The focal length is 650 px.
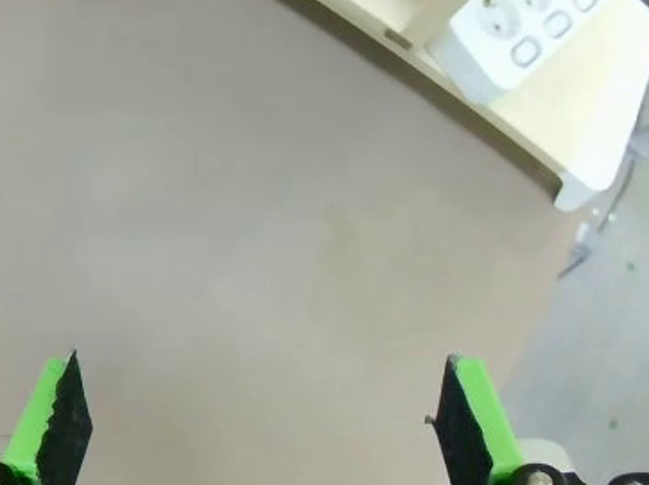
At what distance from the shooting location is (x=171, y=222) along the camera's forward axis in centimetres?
45.3

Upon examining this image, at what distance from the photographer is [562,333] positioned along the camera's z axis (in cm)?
157.0

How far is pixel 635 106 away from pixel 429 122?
182 mm

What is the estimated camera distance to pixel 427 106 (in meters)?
0.512

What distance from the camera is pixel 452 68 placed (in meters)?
0.447

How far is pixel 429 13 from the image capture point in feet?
1.313

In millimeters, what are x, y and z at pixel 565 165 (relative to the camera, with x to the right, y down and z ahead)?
(187, -56, 476)

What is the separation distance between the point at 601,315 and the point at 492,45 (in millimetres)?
1377

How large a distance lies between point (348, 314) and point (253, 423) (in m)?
0.105

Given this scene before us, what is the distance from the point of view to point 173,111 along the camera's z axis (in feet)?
1.509

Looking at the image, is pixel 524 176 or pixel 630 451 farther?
pixel 630 451

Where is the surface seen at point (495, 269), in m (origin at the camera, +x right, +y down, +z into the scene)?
(0.138, 0.023, 0.513)

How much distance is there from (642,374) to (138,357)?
5.248ft

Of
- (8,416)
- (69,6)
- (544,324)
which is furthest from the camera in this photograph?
(544,324)

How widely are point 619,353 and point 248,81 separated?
1.489m

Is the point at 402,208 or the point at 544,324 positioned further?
the point at 544,324

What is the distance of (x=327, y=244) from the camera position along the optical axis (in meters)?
0.480

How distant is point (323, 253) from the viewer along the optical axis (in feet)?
1.570

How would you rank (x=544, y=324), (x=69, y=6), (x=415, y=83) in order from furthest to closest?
(x=544, y=324) > (x=415, y=83) > (x=69, y=6)

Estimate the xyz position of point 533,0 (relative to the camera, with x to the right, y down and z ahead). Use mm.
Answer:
(164, -179, 455)

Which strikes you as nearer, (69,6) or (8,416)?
(8,416)

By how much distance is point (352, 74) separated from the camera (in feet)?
1.635

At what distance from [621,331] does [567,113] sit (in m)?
1.343
